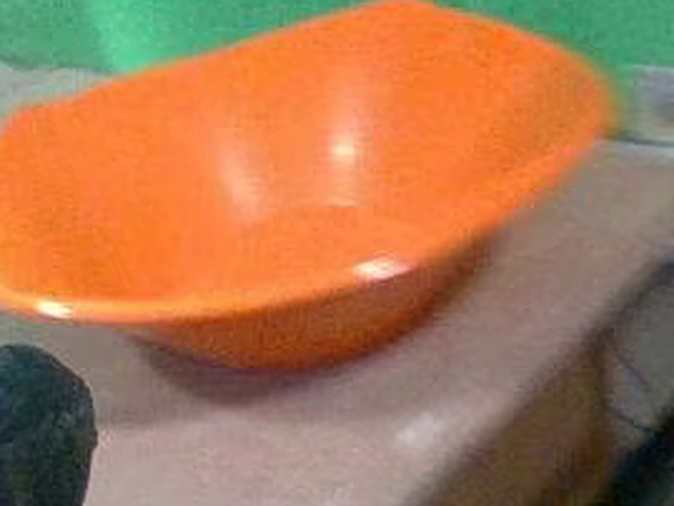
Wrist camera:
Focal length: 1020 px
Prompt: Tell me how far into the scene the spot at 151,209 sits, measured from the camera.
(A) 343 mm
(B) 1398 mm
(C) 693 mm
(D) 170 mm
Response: A

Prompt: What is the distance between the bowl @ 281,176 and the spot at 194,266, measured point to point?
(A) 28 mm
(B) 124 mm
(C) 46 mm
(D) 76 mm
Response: C

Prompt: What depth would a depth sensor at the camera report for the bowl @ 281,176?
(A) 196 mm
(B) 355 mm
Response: B

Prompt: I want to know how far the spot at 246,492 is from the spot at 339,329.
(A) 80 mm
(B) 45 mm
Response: B

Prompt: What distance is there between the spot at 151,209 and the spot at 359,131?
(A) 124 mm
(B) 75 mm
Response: B

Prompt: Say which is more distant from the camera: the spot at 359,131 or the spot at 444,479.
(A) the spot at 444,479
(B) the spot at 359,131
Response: B

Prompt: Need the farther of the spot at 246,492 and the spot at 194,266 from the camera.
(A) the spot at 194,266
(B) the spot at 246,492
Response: A

